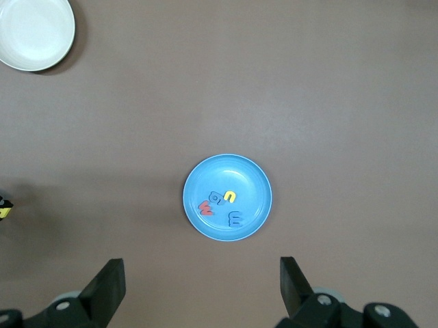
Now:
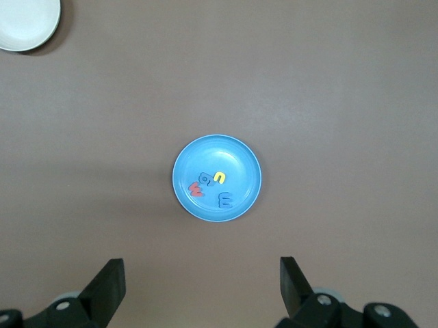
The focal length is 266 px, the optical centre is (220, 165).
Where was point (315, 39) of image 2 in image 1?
[324, 60]
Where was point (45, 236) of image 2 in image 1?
[52, 254]
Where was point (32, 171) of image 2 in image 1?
[41, 189]
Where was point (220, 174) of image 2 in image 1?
[230, 193]
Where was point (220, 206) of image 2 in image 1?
[230, 225]
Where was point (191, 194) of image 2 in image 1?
[201, 213]
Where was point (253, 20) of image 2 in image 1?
[263, 42]
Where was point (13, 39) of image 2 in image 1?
[27, 60]
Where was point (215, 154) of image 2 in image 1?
[226, 173]
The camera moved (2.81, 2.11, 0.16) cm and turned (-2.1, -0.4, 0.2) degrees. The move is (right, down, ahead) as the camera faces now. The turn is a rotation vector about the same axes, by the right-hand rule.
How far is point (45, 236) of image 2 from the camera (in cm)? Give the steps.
In image 1: (52, 254)
Lens distortion: small
Without the rotation = (52, 254) rotated by (2.1, 0.4, -0.2) degrees = (57, 243)
Parallax in x = 57 - 45 = 12 px
Pixels from centre = 57 - 220 = -163 px
Depth = (focal length × move right - pixels from centre × move ahead) / parallax = (266 × 2.81 - (-163) × 0.16) / 12 = (747.46 - (-26.08)) / 12 = 773.54 / 12 = 64.5 cm
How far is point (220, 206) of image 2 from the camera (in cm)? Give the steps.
In image 1: (230, 225)
Lens distortion: small
Without the rotation = (230, 225) rotated by (2.1, 0.4, -0.2) degrees = (232, 215)
Parallax in x = 232 - 220 = 12 px
Pixels from centre = 232 - 220 = 12 px
Depth = (focal length × move right - pixels from centre × move ahead) / parallax = (266 × 2.81 - 12 × 0.16) / 12 = (747.46 - 1.92) / 12 = 745.54 / 12 = 62.1 cm
